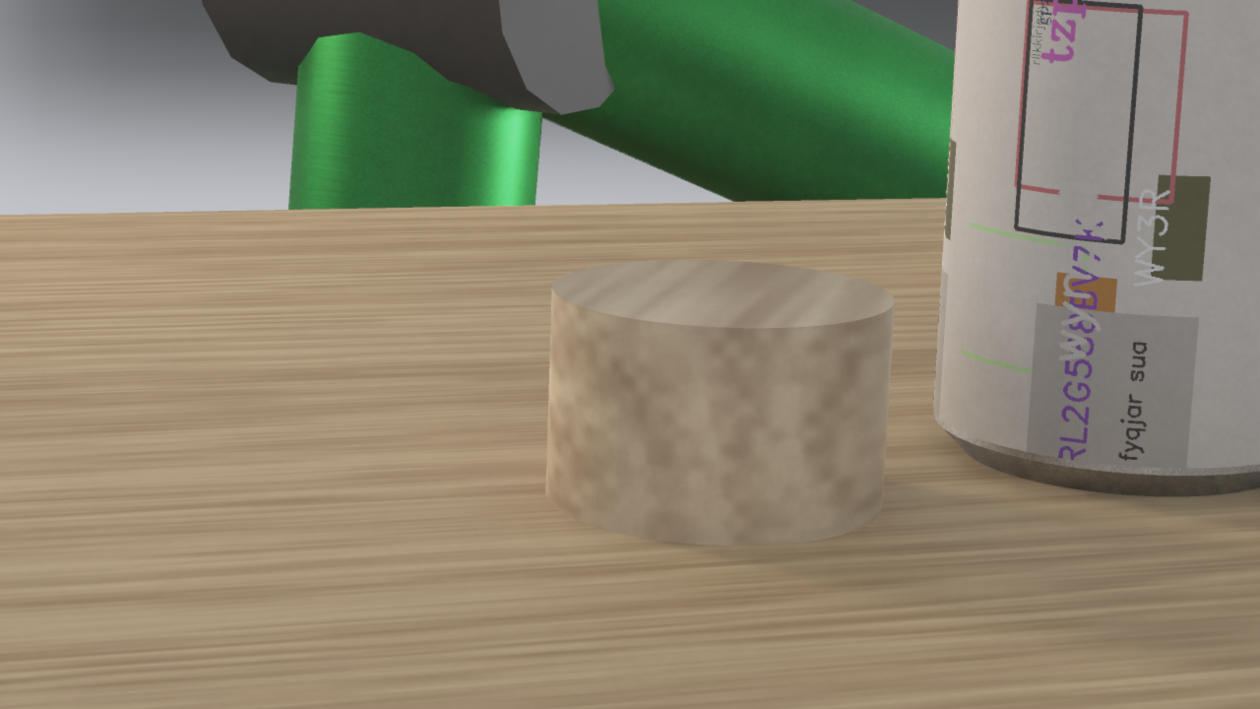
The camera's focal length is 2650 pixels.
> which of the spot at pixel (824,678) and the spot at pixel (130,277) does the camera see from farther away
the spot at pixel (130,277)
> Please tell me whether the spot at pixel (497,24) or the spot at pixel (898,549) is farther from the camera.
the spot at pixel (497,24)
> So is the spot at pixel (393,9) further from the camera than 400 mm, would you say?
yes
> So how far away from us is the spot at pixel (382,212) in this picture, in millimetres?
543 mm
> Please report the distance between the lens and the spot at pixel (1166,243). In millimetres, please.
338 mm
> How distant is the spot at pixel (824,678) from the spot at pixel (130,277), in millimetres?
226 mm
